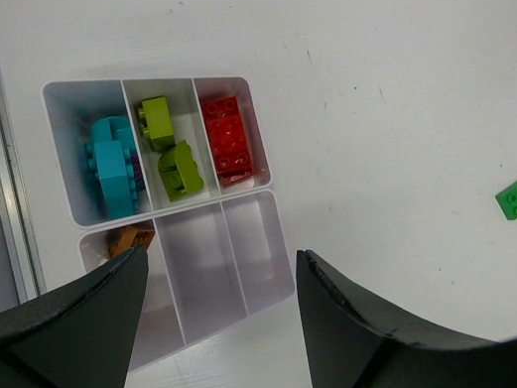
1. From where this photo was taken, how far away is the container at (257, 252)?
15.3 in.
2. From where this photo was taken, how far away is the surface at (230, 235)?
15.1 in.
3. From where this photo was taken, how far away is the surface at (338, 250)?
16.1 in.
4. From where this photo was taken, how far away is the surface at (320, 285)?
4.3 in.
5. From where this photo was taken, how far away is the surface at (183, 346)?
10.4 in.
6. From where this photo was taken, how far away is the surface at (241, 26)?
15.6 in.
